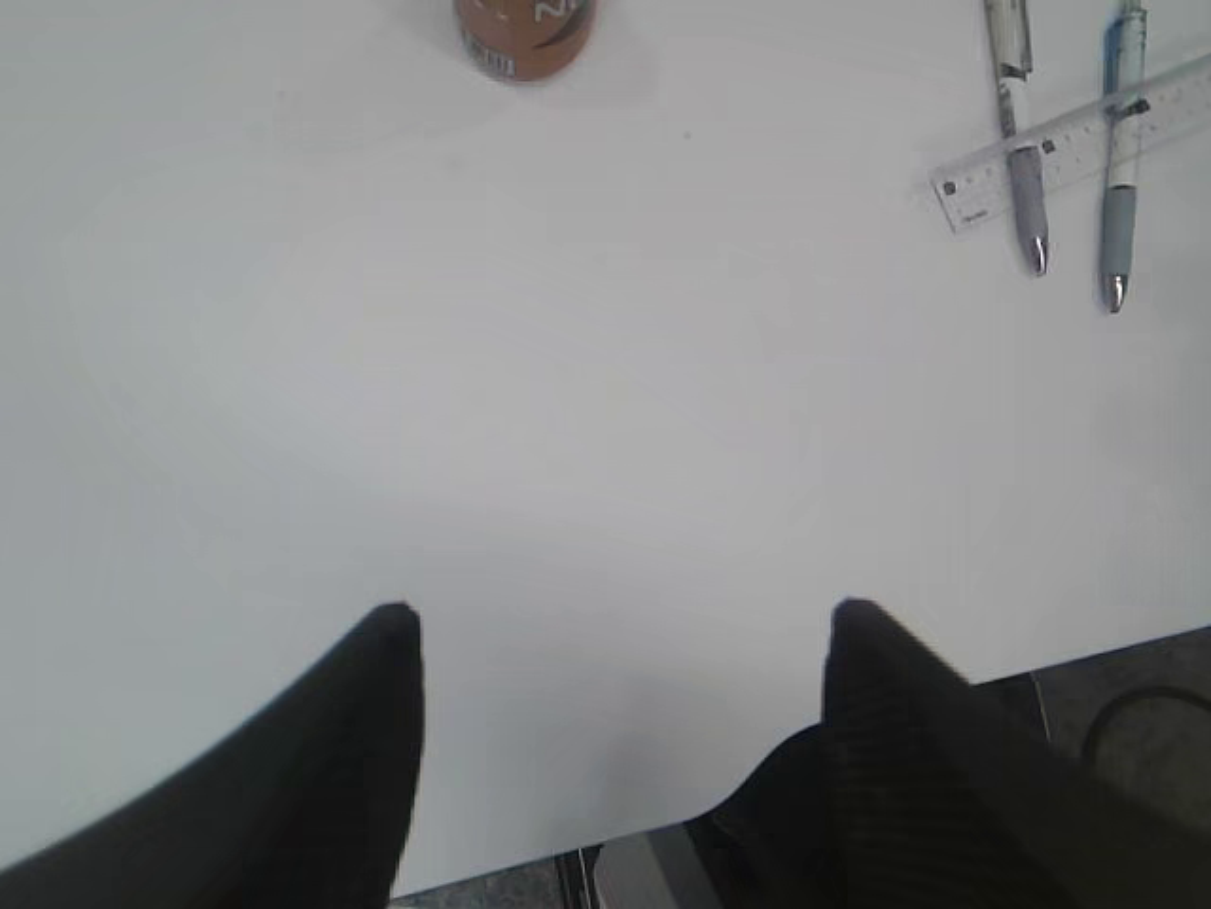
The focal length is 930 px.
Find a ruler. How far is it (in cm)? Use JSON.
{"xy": [1166, 108], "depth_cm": 42.4}
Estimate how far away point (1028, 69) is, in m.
0.417
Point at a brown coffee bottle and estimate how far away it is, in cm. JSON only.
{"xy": [523, 38], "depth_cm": 35.8}
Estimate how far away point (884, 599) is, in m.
0.398
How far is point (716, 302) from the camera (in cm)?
39.9
